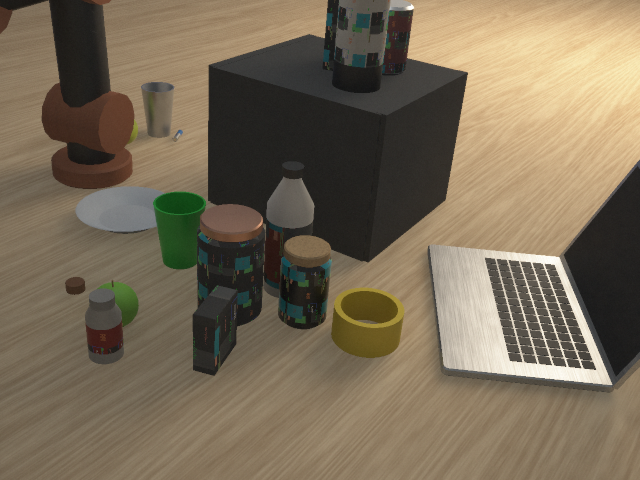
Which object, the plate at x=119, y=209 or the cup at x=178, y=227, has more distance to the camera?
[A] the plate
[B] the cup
[A] the plate

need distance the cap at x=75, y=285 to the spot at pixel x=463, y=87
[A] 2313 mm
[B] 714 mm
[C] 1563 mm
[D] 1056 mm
[B] 714 mm

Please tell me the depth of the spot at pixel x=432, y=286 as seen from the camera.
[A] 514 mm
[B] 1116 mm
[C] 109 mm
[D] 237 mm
[B] 1116 mm

